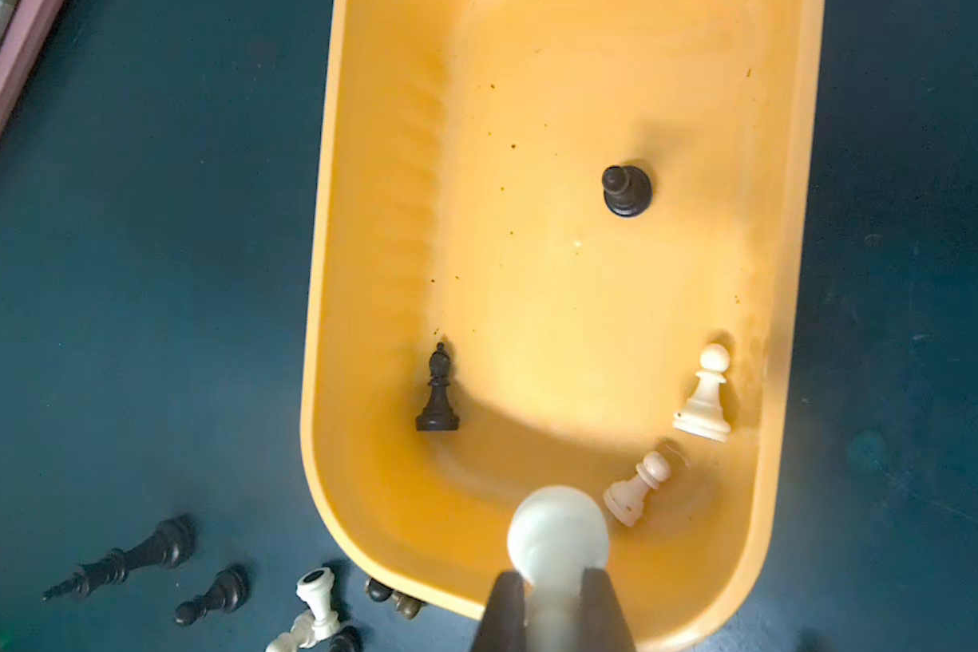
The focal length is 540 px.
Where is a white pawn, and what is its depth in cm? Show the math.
Location: (698, 418)
Edge pixels: (698, 435), (726, 350)
Size in pixels = √((726 - 698)² + (435 - 350)²) = 89 px
True size ≈ 3.2 cm
Distance from the camera = focal length × true size / size in pixels = 540 × 3.2 / 89 = 19.4 cm
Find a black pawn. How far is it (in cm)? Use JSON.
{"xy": [230, 587], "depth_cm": 29.3}
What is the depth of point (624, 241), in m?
0.228
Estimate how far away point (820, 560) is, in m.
0.204
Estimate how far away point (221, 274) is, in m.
0.314
